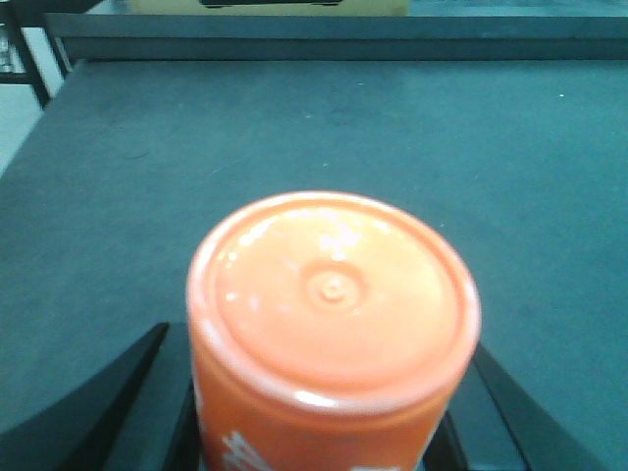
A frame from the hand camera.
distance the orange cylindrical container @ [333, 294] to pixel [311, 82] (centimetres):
72.1
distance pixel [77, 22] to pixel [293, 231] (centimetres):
81.2
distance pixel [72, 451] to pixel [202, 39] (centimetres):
79.7
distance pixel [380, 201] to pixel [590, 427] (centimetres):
27.7
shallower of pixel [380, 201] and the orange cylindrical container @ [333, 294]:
orange cylindrical container @ [333, 294]
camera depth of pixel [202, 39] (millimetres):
789
